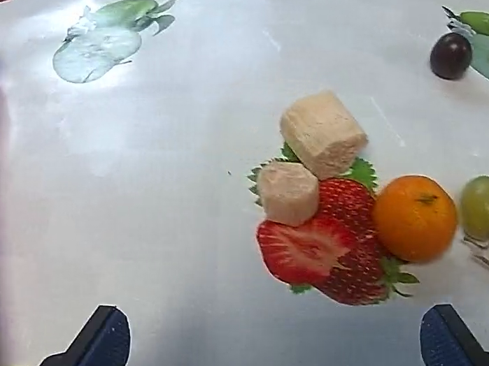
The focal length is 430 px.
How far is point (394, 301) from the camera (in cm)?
16.4
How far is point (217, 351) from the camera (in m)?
0.152
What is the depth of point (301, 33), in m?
0.257
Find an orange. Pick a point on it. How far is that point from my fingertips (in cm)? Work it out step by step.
Where the fingertips would meet: pixel (273, 306), depth: about 13.1 cm
Orange: pixel (414, 211), depth: about 15.6 cm
Forward = object depth - fingertip depth = 15.6 - 13.1 = 2.5 cm
Right of the fingertips: about 5.3 cm
Down from the fingertips: about -2.8 cm
Straight-line distance = sqrt(forward^2 + right^2 + down^2) = sqrt(2.5^2 + 5.3^2 + (-2.8)^2) = 6.5 cm
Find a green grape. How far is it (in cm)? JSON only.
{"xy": [484, 201], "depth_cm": 16.8}
